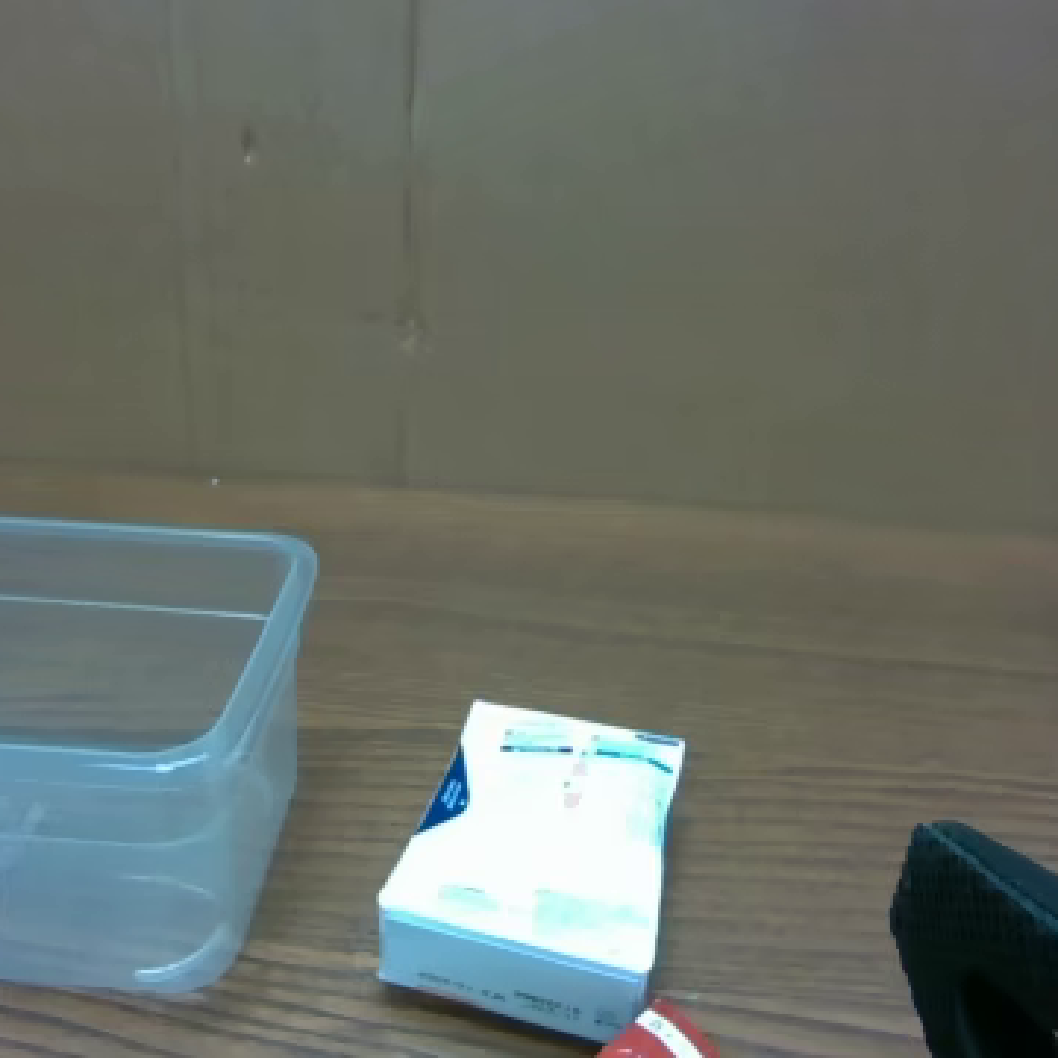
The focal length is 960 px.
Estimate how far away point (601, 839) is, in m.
0.300
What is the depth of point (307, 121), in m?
0.574
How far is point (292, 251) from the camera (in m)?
0.606
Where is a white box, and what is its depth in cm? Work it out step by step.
Location: (518, 897)
Edge pixels: (407, 847), (658, 893)
Apparent span = √((658 − 407)² + (893 − 847)²) = 255 px
True span ≈ 7.7 cm
Distance = focal length × true span ÷ apparent span = 960 × 7.7 ÷ 255 = 29.0 cm
